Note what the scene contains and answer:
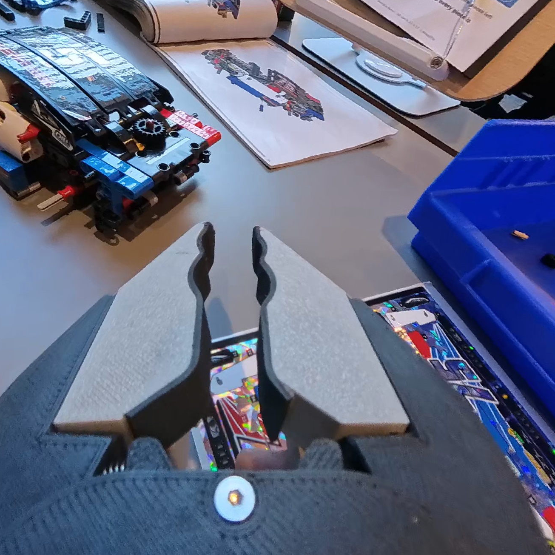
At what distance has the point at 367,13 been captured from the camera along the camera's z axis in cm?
41.5

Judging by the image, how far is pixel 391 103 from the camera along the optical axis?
0.474 m

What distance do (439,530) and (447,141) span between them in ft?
1.615

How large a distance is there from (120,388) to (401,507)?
0.172 ft

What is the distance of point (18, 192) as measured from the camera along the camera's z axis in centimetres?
19.5

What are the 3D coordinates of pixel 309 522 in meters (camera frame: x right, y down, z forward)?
(0.004, 0.034, 0.050)

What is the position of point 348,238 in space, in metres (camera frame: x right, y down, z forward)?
(0.053, -0.032, 0.282)

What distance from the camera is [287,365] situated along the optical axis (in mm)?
77

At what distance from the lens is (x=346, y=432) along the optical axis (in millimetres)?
67

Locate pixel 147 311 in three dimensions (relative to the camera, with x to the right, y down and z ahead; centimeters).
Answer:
(-3.5, 0.9, 8.6)

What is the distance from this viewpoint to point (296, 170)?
317mm

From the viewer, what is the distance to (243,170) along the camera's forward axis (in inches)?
11.53

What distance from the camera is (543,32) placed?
1.219 feet

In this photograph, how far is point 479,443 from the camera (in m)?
0.068

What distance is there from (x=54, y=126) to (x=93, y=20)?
0.334 m

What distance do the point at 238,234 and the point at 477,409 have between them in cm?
18.2
